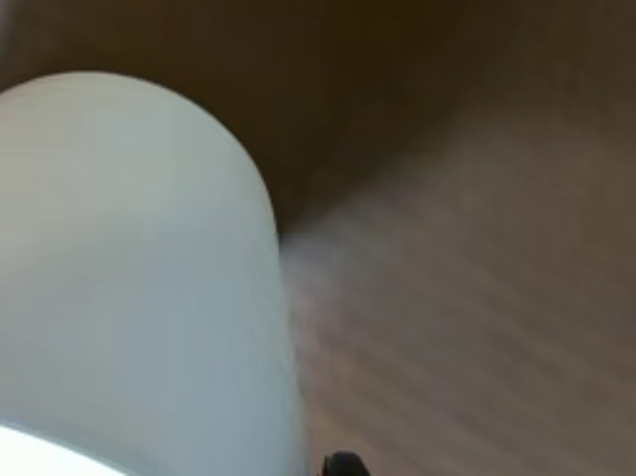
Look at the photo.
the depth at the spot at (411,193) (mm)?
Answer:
143 millimetres
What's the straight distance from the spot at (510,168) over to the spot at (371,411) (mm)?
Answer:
61 millimetres
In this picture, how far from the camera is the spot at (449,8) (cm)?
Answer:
12.5 centimetres
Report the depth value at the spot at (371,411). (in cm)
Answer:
17.2 centimetres
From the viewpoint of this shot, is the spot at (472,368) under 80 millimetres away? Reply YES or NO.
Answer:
NO
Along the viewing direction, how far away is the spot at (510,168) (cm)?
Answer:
14.0 centimetres
